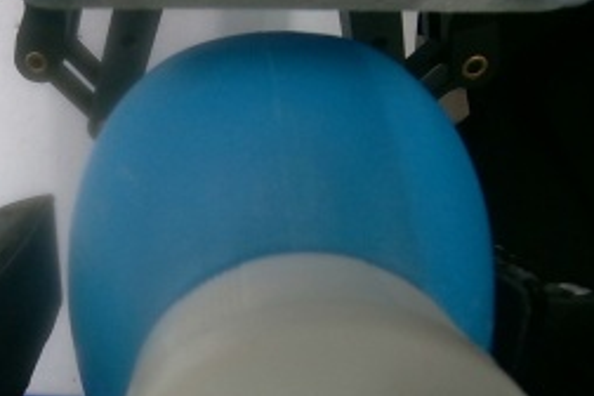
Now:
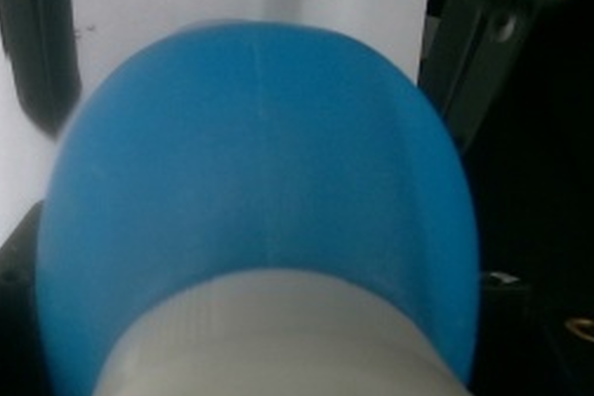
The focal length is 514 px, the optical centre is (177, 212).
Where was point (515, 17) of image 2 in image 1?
moved
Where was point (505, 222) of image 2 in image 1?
[508, 241]
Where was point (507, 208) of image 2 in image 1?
[509, 226]
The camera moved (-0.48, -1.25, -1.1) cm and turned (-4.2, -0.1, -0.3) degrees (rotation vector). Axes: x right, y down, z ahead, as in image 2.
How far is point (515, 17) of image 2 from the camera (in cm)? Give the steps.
Match in image 1: it moved, so can't triangulate
Depth ~ 11.0 cm
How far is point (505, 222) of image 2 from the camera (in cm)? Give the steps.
Match in image 1: (508, 241)
Lens distortion: small
Without the rotation = (508, 241) rotated by (4.2, 0.1, 0.3) degrees = (509, 205)
Shift in y = 205 - 222 = -17 px
Pixels from centre = 205 - 212 = -7 px
Depth = (focal length * move down - pixels from centre * move ahead) / shift = (514 * (-1.25) - (-7) * (-1.1)) / (-17) = (-642.5 - 7.7) / (-17) = -650.2 / (-17) = 38.2 cm
